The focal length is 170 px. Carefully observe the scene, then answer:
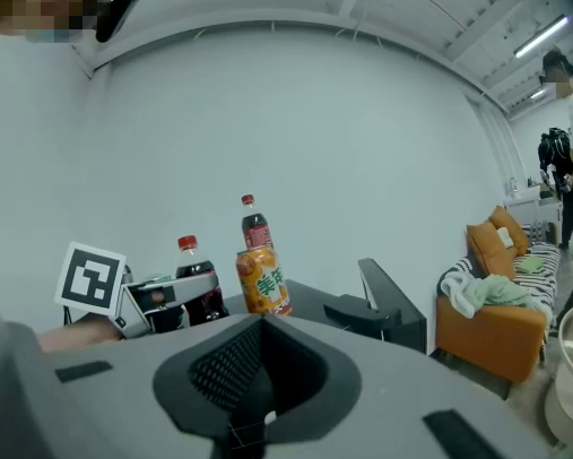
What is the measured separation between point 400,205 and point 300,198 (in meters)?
0.56

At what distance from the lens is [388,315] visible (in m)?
0.15

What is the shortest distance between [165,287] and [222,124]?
0.78m

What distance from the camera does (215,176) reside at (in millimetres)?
651

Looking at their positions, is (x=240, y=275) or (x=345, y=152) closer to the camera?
(x=240, y=275)

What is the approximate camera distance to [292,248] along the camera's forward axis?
2.254 ft

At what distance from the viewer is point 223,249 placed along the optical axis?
0.63m

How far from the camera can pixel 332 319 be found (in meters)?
0.20

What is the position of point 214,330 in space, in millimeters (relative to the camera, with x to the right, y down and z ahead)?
(-39, 56, 78)

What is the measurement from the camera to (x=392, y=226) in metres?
0.80

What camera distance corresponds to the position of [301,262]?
0.69 metres

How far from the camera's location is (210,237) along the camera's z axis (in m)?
0.62

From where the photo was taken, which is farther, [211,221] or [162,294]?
[211,221]

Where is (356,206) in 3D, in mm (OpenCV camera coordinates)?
(327, -108, 767)

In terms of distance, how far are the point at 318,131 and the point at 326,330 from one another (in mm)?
883

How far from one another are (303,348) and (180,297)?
0.17 meters

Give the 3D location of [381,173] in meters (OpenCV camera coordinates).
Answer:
(0.500, -0.292, 0.819)

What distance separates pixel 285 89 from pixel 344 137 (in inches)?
16.04

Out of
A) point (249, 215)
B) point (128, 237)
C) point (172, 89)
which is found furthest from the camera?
point (172, 89)

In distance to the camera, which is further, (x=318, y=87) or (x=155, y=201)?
(x=318, y=87)

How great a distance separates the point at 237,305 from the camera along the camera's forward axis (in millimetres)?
348

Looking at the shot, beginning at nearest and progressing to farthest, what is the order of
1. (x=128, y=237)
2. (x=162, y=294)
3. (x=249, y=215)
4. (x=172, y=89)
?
1. (x=162, y=294)
2. (x=249, y=215)
3. (x=128, y=237)
4. (x=172, y=89)

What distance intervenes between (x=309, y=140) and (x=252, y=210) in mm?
568
